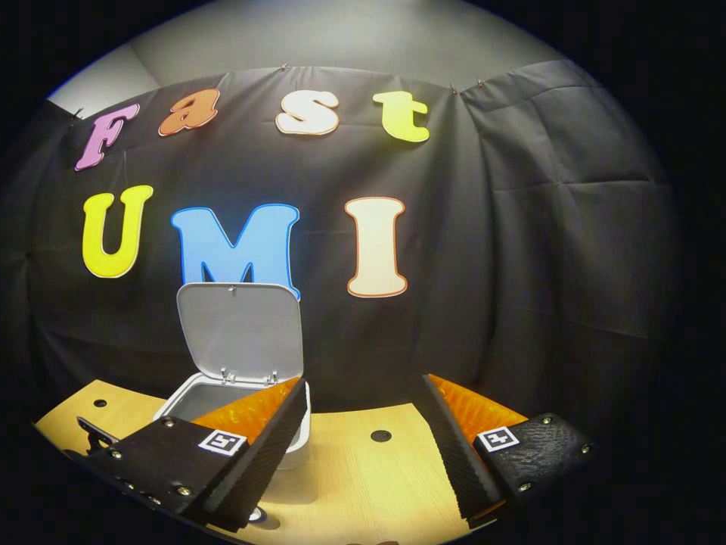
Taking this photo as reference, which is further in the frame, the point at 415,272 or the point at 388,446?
the point at 415,272

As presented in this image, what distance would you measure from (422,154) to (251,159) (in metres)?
0.522

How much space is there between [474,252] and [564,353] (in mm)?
457

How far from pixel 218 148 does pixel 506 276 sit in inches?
38.41

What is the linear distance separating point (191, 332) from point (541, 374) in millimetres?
870

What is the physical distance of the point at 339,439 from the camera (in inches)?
19.49

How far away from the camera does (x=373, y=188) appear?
2.103 feet

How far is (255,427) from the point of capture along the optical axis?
3.09 inches

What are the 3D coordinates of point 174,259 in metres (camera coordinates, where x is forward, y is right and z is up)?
(0.507, -0.511, 0.045)

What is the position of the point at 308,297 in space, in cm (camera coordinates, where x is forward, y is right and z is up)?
(61.1, -14.2, -7.2)

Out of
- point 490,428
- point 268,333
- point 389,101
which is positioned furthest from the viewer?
point 389,101

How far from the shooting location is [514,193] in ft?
2.090

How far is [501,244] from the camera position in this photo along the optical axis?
686mm

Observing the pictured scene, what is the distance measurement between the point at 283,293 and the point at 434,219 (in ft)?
1.731

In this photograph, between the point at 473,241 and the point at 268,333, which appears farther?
the point at 473,241

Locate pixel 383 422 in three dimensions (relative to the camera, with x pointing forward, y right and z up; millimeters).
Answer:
(575, 58, -494)

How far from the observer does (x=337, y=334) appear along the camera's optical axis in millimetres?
635

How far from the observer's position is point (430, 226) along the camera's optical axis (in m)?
0.686

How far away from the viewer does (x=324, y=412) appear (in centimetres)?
62.8

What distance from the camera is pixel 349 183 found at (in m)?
0.624

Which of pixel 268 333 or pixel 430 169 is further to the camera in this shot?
pixel 430 169

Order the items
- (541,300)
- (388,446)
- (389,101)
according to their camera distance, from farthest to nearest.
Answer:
(389,101) > (541,300) > (388,446)

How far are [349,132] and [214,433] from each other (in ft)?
2.575
